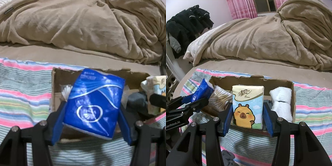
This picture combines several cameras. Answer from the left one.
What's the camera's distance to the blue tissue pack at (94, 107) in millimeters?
Roughly 100mm.

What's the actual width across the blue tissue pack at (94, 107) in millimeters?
Roughly 56mm.

